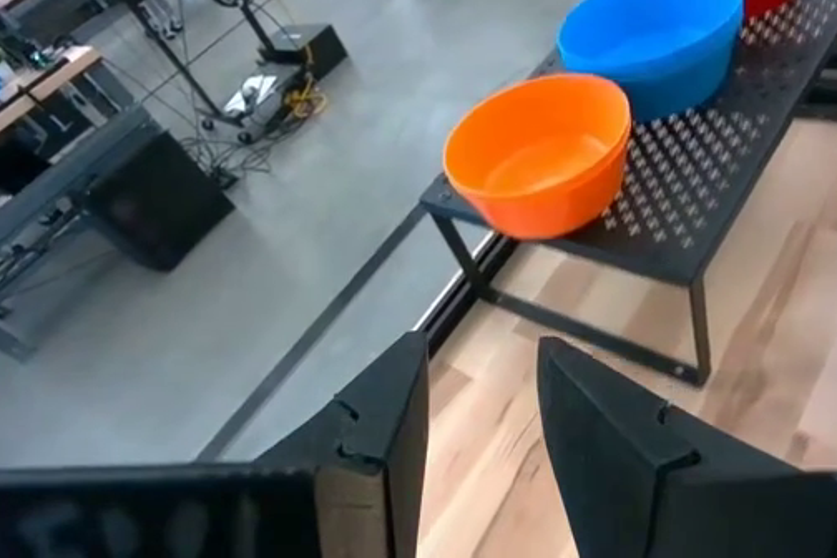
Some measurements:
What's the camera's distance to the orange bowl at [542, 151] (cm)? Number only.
38.7

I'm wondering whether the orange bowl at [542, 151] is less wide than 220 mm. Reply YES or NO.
YES

